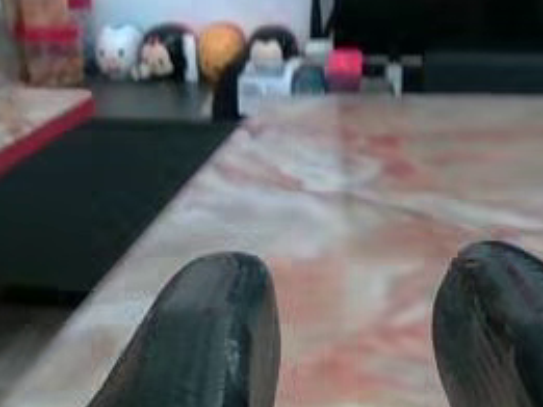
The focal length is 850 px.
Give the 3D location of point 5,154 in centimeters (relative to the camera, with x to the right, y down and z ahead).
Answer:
(-23.3, -4.2, 75.5)

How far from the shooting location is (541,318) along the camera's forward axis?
0.076 m

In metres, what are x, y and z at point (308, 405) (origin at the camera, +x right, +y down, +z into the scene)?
(0.015, 0.080, 0.331)

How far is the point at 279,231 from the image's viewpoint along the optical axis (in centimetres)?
51.3

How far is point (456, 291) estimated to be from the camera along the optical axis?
0.099 meters

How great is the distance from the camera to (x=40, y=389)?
1.151 feet

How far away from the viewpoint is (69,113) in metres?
0.883

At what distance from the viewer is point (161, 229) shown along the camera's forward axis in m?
0.523

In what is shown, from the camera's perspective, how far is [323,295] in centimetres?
42.7

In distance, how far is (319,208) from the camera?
1.811 feet

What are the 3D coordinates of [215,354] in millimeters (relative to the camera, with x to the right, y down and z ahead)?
(-5, 13, 73)

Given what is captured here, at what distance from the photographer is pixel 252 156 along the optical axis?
0.672m
